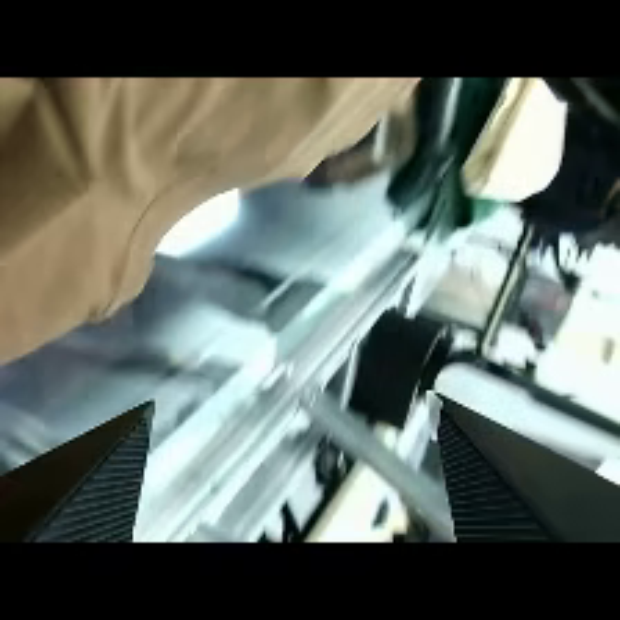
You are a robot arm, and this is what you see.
Find the depth of the spot at pixel (x=244, y=355).
[a] 11.1 inches
[b] 19.8 inches
[c] 6.2 inches
[d] 35.3 inches

b

Tell me whether the spot at pixel (x=267, y=197) is closer to the camera than the spot at pixel (x=137, y=142).
[a] Yes
[b] No

b

How distant is the spot at pixel (x=250, y=181) from the spot at pixel (x=267, y=197)?
[a] 5.2 inches
[b] 3.3 inches

b

Can you estimate how far the spot at pixel (x=137, y=142) is from the spot at pixel (x=244, y=355)?
[a] 17.6 inches
[b] 9.9 inches

b

